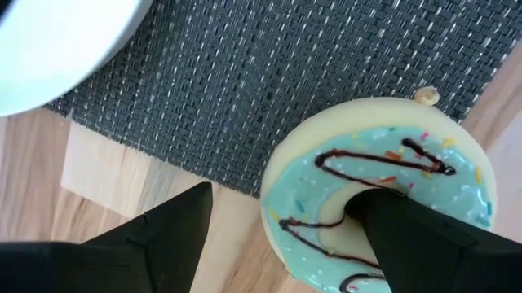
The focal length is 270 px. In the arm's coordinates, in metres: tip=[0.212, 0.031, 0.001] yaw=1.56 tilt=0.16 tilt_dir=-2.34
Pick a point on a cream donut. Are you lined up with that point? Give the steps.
Cream donut: at (383, 142)
Going straight down, the gripper lands at: (287, 195)
Error right in the picture ≈ 0.029 m
Error up in the picture ≈ 0.028 m
Picture right, in the arm's axes = (cos(yaw), sin(yaw)) = (cos(1.56), sin(1.56)) = (0.011, 1.000)
Picture up, in the arm's axes = (-sin(yaw), cos(yaw)) = (-1.000, 0.011)
Move = error right × picture right + error up × picture up = 0.029 × (0.011, 1.000) + 0.028 × (-1.000, 0.011) = (-0.028, 0.029) m
Goal = tip + move = (0.212, 0.031) + (-0.028, 0.029) = (0.184, 0.060) m
Length of the move = √((-0.028)² + 0.029²) = 0.040 m
Lined up (within 0.02 m)? 0.040 ≥ 0.02, so no
